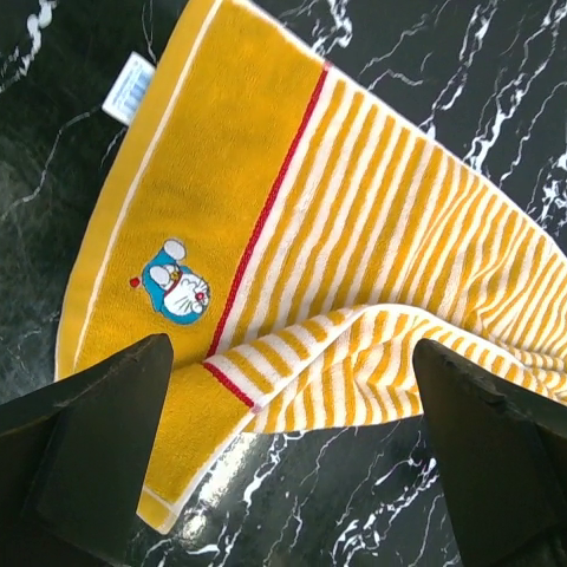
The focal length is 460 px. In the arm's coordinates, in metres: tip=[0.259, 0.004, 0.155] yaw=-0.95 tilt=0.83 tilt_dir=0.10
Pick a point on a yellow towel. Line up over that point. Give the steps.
Yellow towel: at (281, 227)
Going straight down, the gripper lands at: (178, 283)
Gap right in the picture ≈ 0.068 m
Gap up in the picture ≈ 0.033 m
Picture right, in the arm's axes = (cos(yaw), sin(yaw)) = (cos(-0.95), sin(-0.95)) = (0.582, -0.813)
Picture up, in the arm's axes = (-sin(yaw), cos(yaw)) = (0.813, 0.582)
Move = gap right × picture right + gap up × picture up = 0.068 × (0.582, -0.813) + 0.033 × (0.813, 0.582) = (0.066, -0.036) m
Target = tip + move = (0.259, 0.004) + (0.066, -0.036) = (0.325, -0.032) m
Distance to move = √(0.066² + (-0.036)²) = 0.075 m
Already lined up (within 0.02 m)? 0.075 ≥ 0.02, so no
